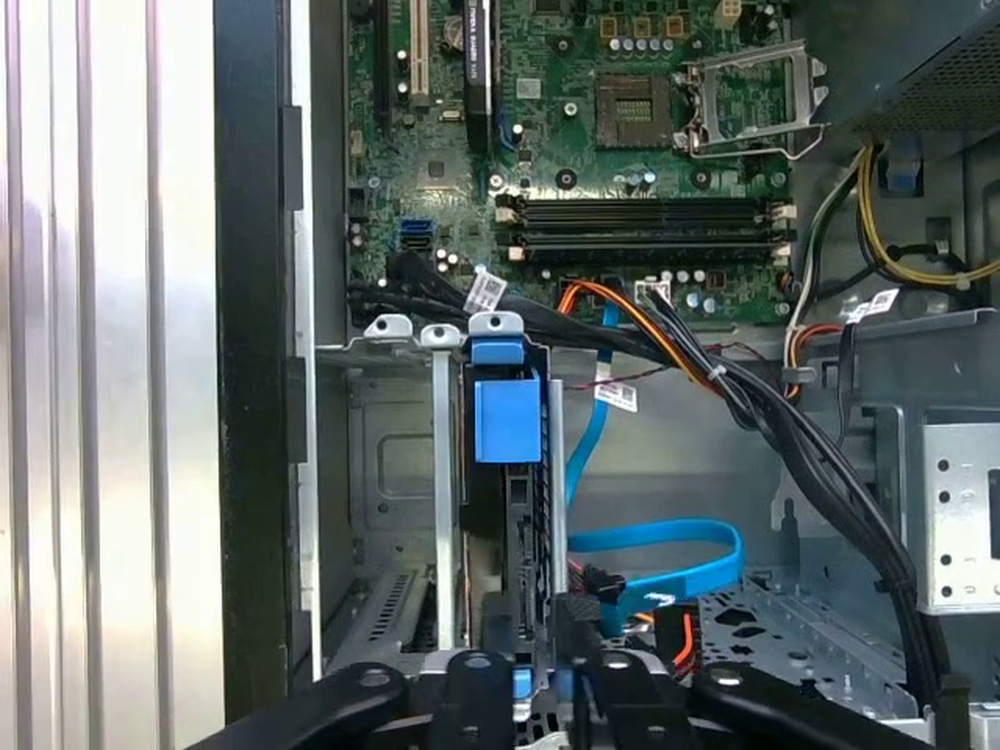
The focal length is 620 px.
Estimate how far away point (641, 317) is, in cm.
29.0
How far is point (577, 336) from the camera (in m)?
0.279
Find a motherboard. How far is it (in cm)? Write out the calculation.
Position in the image: (522, 141)
Edge pixels: (349, 164), (788, 164)
Apparent size = 788 − 349 = 439 px
Physical size ≈ 24.2 cm
Distance = focal length × physical size ÷ apparent size = 620 × 24.2 ÷ 439 = 34.2 cm
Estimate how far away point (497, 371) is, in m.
0.201
